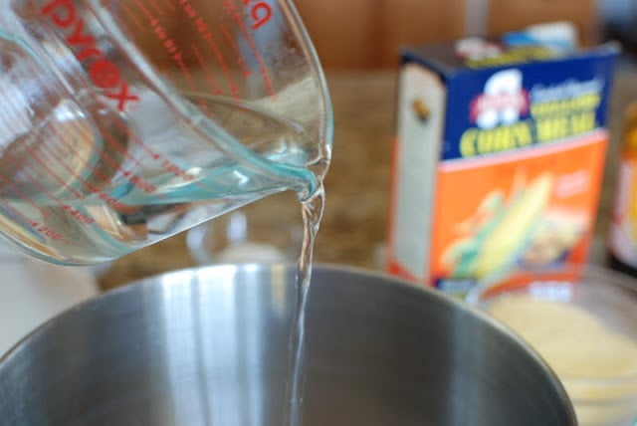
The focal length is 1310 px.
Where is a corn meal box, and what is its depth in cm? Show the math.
Pixel: (497, 161)
Opposite edges: (445, 291), (544, 46)
Span in pixels = √((544 - 445)² + (291 - 46)²) = 264 px
Physical span ≈ 18.5 cm
Distance = focal length × physical span / span in pixels = 1310 × 18.5 / 264 = 91.8 cm
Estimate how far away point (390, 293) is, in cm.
75.9
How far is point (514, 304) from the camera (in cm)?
91.0
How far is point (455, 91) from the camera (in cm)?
87.3
